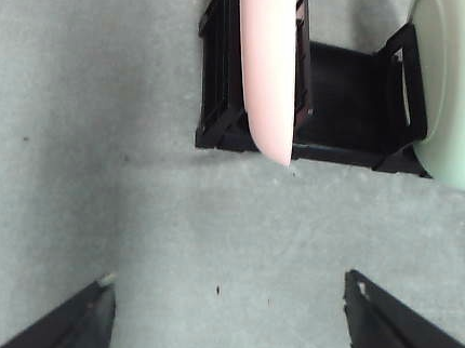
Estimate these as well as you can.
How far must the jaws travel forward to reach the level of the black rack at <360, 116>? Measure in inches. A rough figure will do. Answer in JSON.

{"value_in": 14}

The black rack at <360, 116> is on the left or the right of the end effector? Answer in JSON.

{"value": "right"}

